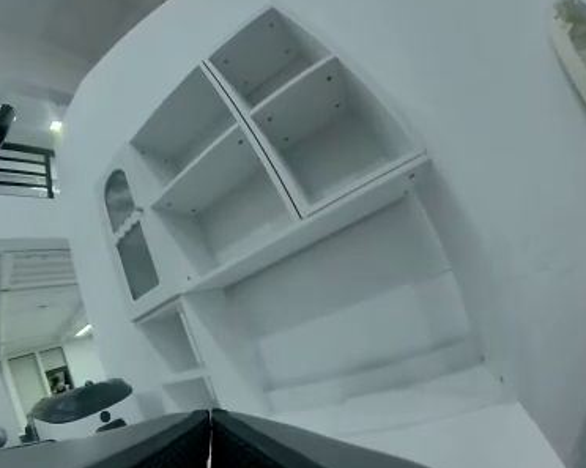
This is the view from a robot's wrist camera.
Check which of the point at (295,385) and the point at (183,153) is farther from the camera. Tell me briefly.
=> The point at (183,153), by depth.
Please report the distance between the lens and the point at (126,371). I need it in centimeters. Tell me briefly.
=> About 106.7 centimeters.
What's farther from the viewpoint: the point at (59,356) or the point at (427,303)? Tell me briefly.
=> The more distant is the point at (59,356).
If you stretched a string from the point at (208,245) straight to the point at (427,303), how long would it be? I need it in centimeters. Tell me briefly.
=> Estimated: 77.3 centimeters.
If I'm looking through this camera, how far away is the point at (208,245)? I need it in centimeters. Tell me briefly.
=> Close to 90.4 centimeters.
